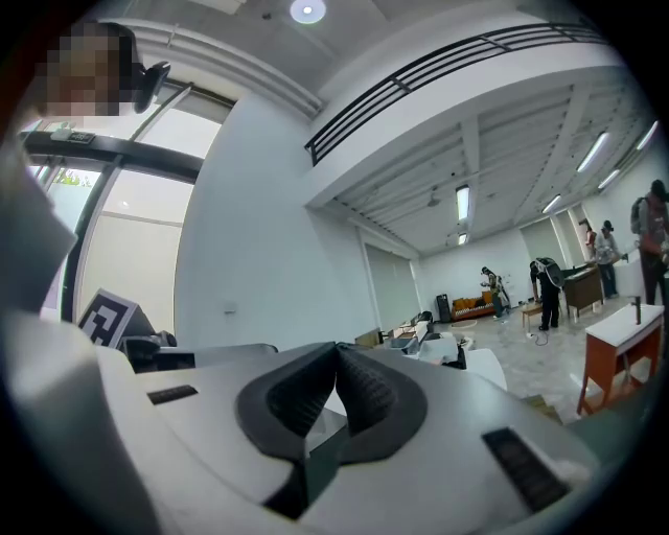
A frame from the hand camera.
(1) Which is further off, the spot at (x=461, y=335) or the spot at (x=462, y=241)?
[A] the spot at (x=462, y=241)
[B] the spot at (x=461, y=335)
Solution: A
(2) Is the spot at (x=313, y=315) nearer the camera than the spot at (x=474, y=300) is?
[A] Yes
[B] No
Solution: A
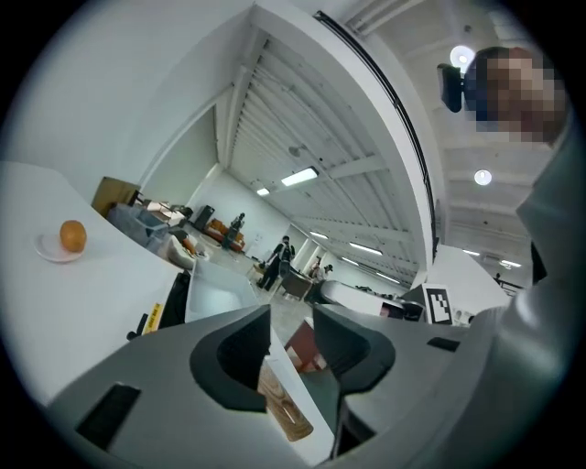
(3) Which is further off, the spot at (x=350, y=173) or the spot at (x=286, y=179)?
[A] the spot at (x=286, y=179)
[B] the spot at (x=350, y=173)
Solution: A
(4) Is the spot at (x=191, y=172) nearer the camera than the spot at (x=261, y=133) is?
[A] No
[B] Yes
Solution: A
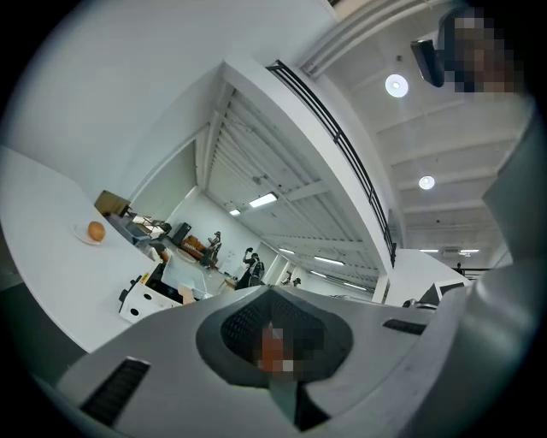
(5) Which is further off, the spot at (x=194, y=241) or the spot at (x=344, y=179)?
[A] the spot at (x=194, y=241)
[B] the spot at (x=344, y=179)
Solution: A
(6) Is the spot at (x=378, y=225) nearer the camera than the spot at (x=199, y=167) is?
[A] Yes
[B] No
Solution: A
